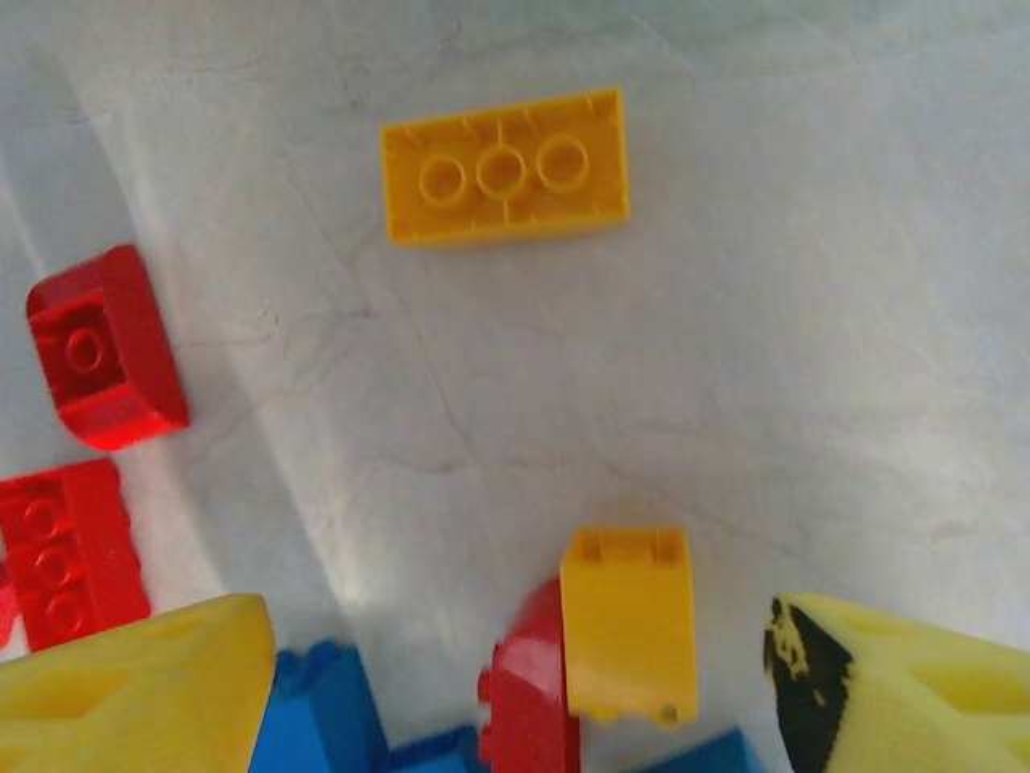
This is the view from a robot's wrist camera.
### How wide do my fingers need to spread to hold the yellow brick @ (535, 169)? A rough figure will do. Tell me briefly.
roughly 3 cm

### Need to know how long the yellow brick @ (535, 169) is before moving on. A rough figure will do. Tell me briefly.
Looks like 6 cm.

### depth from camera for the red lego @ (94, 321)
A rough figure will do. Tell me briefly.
Looks like 20 cm.

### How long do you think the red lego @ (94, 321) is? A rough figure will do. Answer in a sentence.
It's about 6 cm long.

